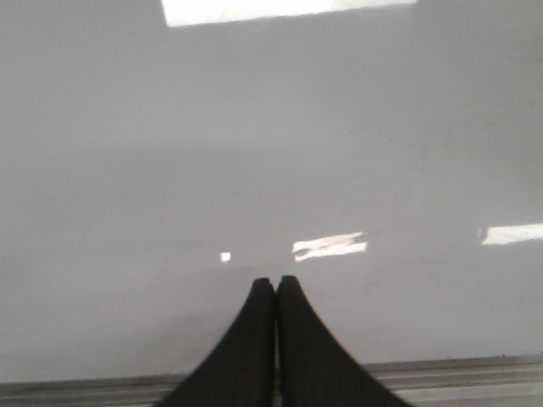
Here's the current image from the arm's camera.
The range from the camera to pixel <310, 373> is 2.7in.
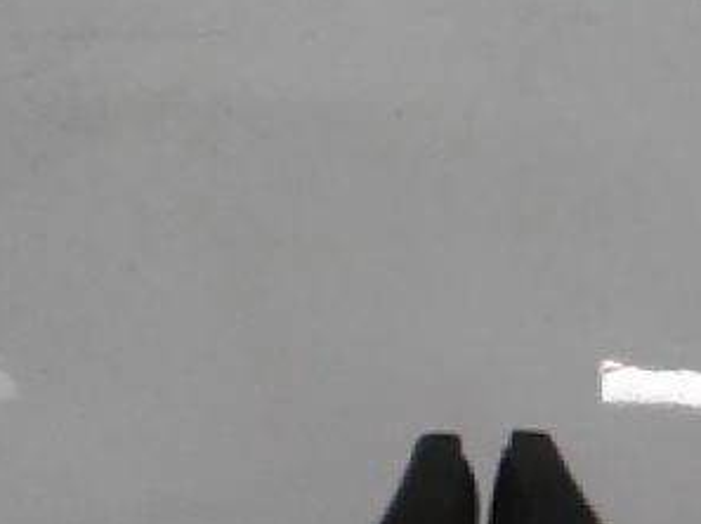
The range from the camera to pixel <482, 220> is 6.5in.
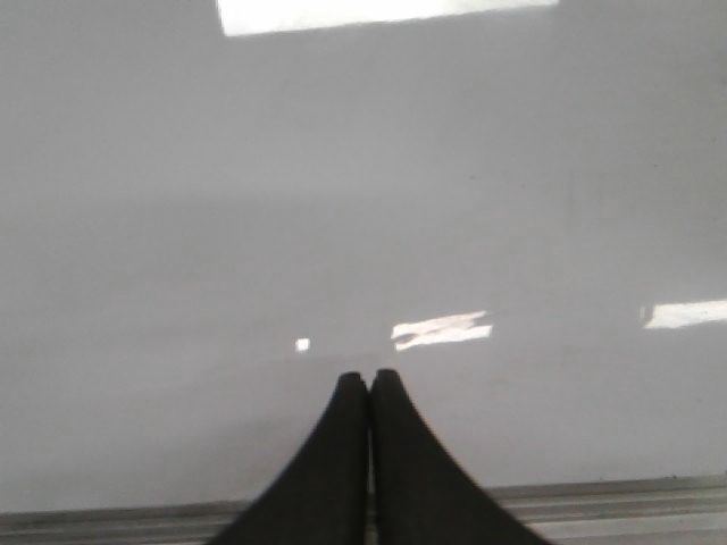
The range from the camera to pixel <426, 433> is 3.4in.
